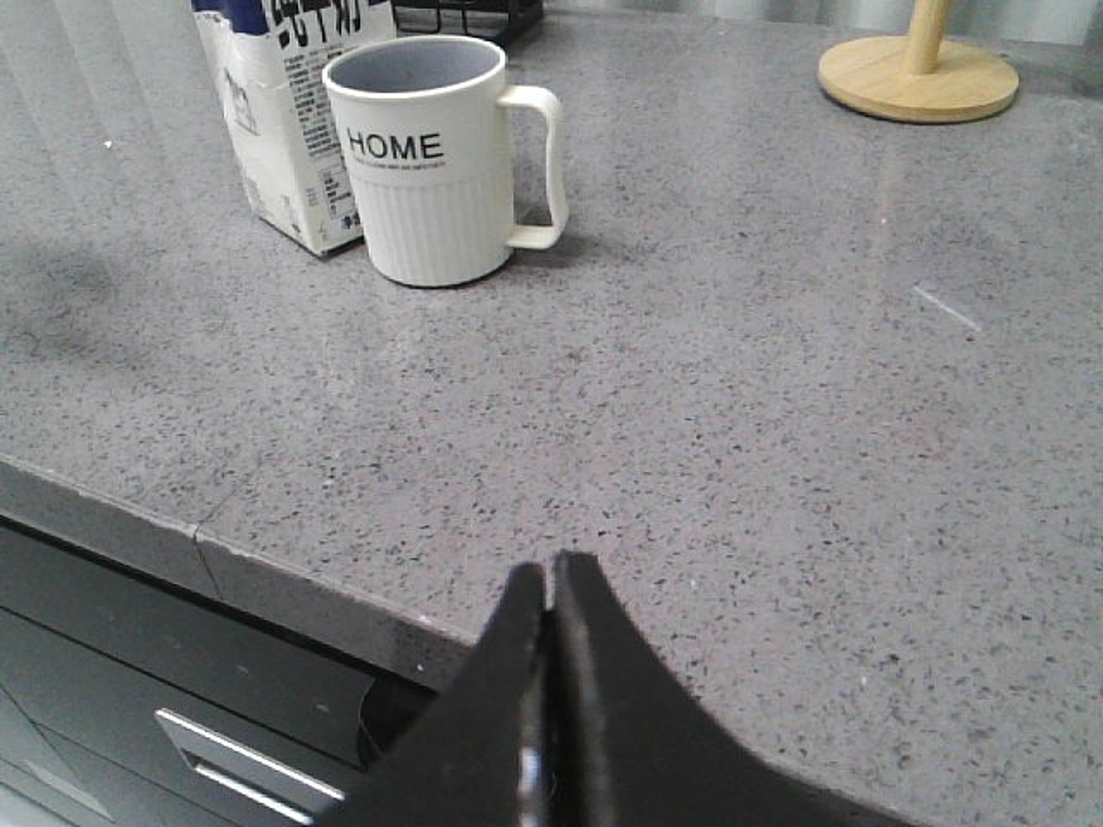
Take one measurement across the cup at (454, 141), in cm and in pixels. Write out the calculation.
Real span ≈ 11.6 cm
Edge pixels: (426, 35), (489, 272)
Span in pixels = √((489 − 426)² + (272 − 35)²) = 245 px
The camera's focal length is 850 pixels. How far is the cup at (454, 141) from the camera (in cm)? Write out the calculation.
Distance from the camera = focal length × real span ÷ span in pixels = 850 × 11.6 ÷ 245 = 40.2 cm
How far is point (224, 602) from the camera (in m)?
0.33
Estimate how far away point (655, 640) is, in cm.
25.8
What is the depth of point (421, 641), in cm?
27.3
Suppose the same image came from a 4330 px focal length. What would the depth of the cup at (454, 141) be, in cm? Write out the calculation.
Distance from the camera = focal length × real span ÷ span in pixels = 4330 × 11.6 ÷ 245 = 205.0 cm
